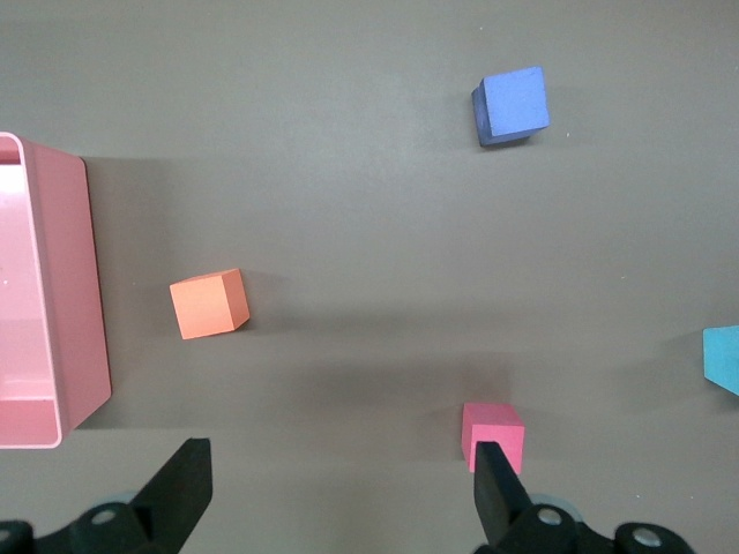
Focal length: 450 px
In the wrist camera view, aligning the jaws with the sky-blue cube seen at (509, 100) takes a move of 146mm to the right and 217mm up.
Aligning the claw with the orange cube seen at (209, 300) in the gripper's own frame takes 167mm to the left and 14mm up.
In the left-right direction, the pink bin seen at (54, 374) is displaced from the claw by 317mm to the left.
